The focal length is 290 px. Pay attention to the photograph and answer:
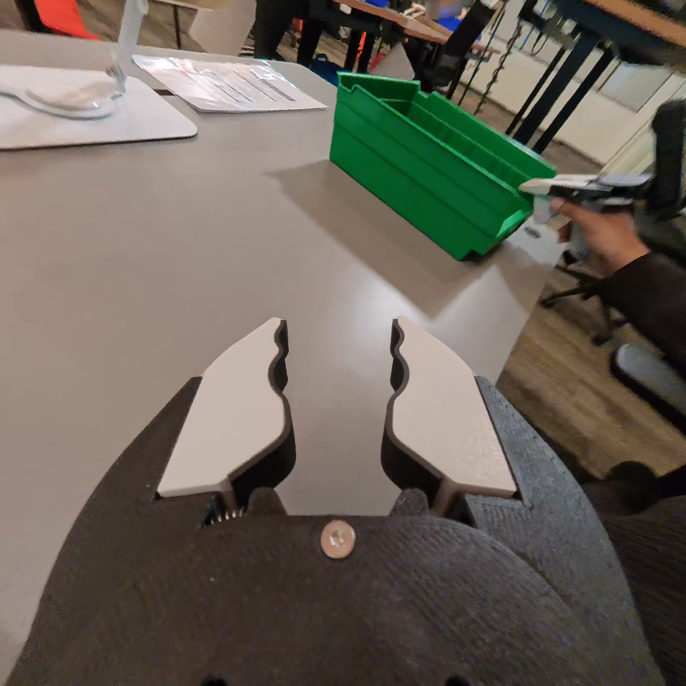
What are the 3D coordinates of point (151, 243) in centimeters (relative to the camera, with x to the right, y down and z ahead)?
(-16.7, -8.7, 25.2)

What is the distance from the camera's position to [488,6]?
241.6cm

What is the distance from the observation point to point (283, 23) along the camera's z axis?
199.1 cm

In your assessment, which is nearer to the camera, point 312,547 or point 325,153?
point 312,547

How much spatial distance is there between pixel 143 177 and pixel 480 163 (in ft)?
1.632

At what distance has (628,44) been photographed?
106.9 centimetres

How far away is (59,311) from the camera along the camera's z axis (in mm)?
195

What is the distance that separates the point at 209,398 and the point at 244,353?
0.023 metres

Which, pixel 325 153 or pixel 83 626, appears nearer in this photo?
pixel 83 626

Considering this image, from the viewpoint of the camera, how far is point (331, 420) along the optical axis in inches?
8.21

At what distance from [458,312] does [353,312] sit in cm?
13.1

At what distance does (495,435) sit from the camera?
7.2 centimetres

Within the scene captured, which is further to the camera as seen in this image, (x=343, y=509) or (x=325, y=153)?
(x=325, y=153)

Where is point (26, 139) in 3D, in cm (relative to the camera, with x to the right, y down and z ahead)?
(-30.0, -19.3, 27.3)

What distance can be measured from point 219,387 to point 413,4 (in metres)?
4.408

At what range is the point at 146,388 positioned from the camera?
0.183 metres

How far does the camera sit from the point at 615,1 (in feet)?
3.298

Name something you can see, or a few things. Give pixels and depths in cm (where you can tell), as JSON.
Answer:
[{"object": "green plastic bin", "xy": [419, 167], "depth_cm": 36.5}, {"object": "clear plastic spoon", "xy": [55, 100]}, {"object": "white mat", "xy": [111, 122], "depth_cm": 33.1}, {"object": "printed sheet", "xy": [230, 85], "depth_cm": 50.4}]
